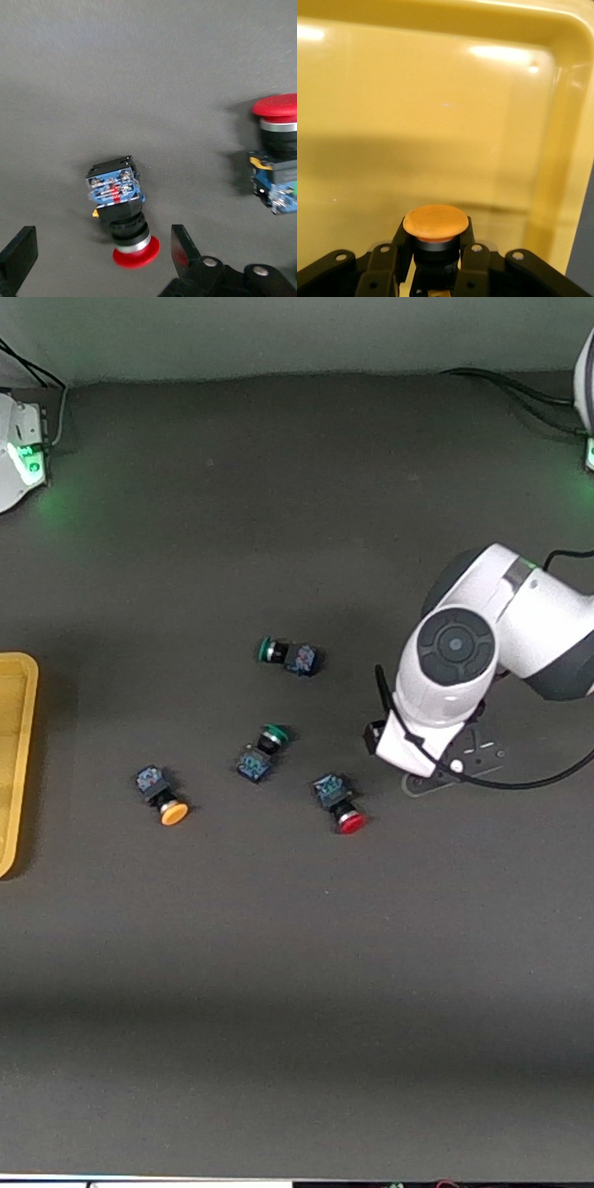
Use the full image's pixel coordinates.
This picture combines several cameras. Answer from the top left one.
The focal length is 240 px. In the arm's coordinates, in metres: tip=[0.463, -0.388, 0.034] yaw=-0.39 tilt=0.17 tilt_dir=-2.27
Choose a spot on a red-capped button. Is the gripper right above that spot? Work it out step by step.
Red-capped button: pixel (119, 207)
Going straight down, the gripper lands at: (106, 231)
Error right in the picture: about 0.010 m
Error up in the picture: about 0.020 m
Picture right, in the arm's axes = (cos(yaw), sin(yaw)) = (cos(-0.39), sin(-0.39)) = (0.925, -0.380)
Picture up, in the arm's axes = (-sin(yaw), cos(yaw)) = (0.380, 0.925)
Move = error right * picture right + error up * picture up = 0.010 * (0.925, -0.380) + 0.020 * (0.380, 0.925) = (0.017, 0.015) m
Target = tip + move = (0.463, -0.388) + (0.017, 0.015) = (0.480, -0.373) m
Distance to move = sqrt(0.017^2 + 0.015^2) = 0.023 m
Lined up (within 0.02 m)? 0.023 >= 0.02, so no
